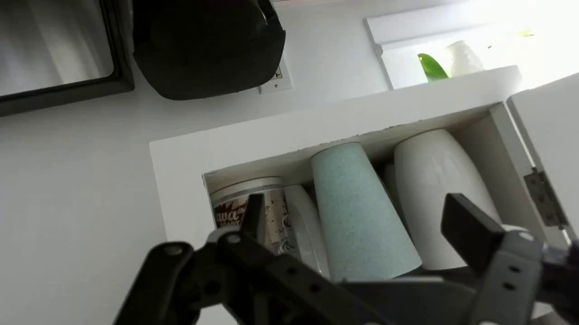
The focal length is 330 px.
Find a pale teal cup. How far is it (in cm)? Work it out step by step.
Position in the image: (357, 212)
Edge pixels: (322, 231), (390, 200)
Size in the image = sqrt((390 - 322)^2 + (231 - 200)^2) = 75 px
True size: about 6.9 cm
Distance = focal length * true size / size in the image = 330 * 6.9 / 75 = 30.4 cm
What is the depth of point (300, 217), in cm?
42.0
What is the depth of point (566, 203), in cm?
29.8
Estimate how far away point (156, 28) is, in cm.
40.3
